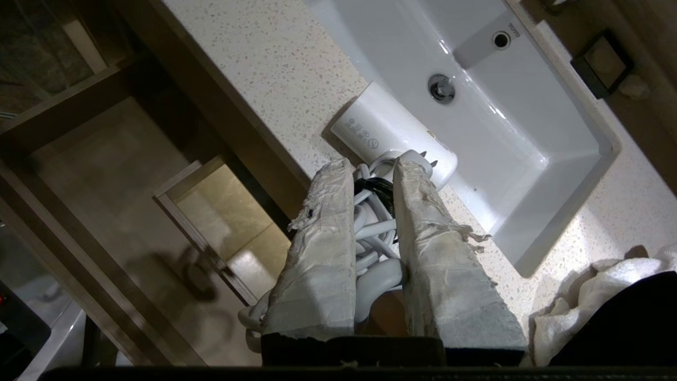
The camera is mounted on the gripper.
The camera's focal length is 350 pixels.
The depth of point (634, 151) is 0.539 metres.
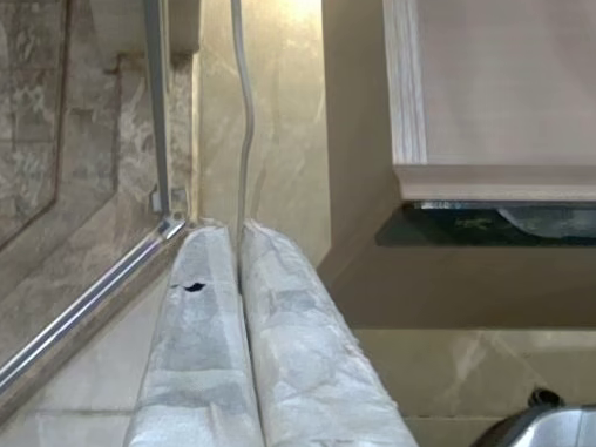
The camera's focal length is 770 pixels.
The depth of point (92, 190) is 0.727 metres.
